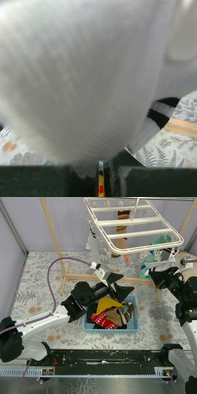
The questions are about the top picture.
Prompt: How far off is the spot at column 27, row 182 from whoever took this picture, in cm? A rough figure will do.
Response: Roughly 3 cm from the viewpoint.

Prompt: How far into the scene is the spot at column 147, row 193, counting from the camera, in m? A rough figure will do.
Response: It's about 0.03 m away.

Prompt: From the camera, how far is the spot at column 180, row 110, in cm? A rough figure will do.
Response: Maybe 49 cm.

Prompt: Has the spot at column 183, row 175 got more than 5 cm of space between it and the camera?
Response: Nope

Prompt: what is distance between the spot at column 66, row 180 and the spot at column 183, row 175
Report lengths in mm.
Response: Roughly 19 mm.

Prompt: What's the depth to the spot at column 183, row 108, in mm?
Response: I'd estimate 488 mm.

